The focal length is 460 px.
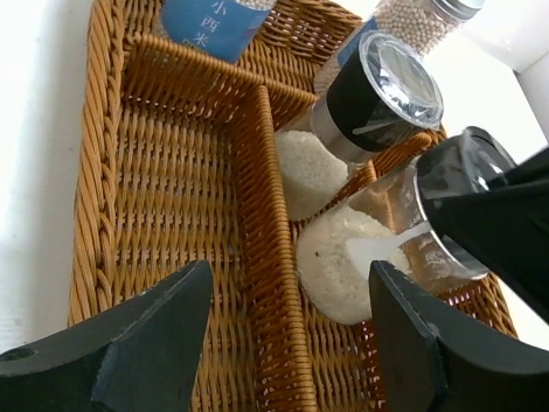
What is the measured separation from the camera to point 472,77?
2.234 feet

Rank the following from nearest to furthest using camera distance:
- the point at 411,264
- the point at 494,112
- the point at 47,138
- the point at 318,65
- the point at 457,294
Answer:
the point at 411,264 → the point at 47,138 → the point at 457,294 → the point at 318,65 → the point at 494,112

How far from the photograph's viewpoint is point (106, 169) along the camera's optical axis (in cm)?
21.7

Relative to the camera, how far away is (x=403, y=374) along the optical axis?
0.097 meters

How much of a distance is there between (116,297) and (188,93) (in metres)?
0.140

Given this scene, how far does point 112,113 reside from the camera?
0.766 ft

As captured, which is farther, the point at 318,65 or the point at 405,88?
the point at 318,65

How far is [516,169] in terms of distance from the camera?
0.179m

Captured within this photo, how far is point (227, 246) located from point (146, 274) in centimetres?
5.4

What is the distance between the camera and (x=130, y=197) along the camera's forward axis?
27.4 cm

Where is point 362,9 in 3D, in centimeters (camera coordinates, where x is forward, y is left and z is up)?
(58.8, -11.5, 25.3)

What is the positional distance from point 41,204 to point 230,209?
0.363 ft

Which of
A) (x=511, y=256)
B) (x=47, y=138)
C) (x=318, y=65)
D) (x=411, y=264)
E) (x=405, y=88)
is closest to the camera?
(x=511, y=256)

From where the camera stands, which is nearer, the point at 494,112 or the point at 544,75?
the point at 494,112

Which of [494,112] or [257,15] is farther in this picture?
[494,112]

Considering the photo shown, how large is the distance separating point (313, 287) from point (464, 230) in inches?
4.28

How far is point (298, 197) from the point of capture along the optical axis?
298 mm

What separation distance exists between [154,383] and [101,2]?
23.7cm

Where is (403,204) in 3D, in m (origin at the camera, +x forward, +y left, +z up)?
(0.196, -0.057, 0.000)

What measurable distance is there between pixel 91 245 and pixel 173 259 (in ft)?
0.254

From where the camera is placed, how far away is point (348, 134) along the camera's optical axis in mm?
253

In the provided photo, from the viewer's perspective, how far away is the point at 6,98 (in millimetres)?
274

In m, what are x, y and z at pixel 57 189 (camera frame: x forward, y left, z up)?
(0.263, 0.121, 0.009)
